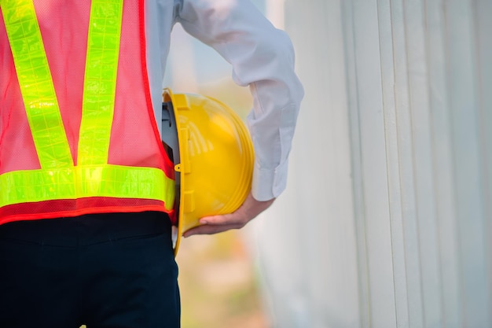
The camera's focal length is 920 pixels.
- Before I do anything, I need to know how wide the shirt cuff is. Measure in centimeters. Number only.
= 8
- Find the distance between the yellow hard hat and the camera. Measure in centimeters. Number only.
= 154
